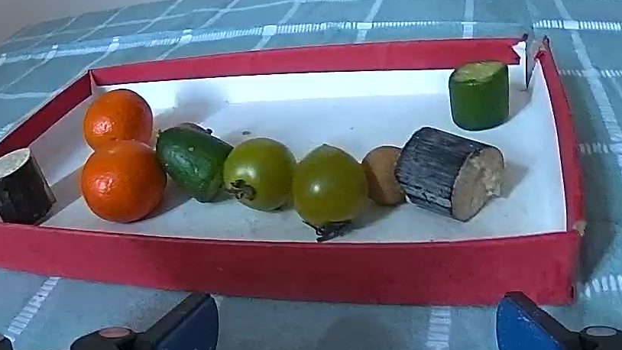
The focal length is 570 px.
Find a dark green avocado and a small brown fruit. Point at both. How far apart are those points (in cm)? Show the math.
Dark green avocado: at (189, 162), depth: about 26.6 cm
Small brown fruit: at (384, 174), depth: about 25.3 cm
Offset across the image: about 9.3 cm
Depth offset = 26.6 - 25.3 = 1.3 cm
Straight-line distance = sqrt(offset across the image^2 + depth offset^2) = sqrt(9.3^2 + 1.3^2) = 9.4 cm
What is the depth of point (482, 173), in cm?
23.9
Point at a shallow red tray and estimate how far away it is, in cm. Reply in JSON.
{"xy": [256, 267], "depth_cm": 20.6}
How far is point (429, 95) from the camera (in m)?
0.350
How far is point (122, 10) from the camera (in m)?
0.698
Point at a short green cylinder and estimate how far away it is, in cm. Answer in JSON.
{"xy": [479, 93], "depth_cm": 29.5}
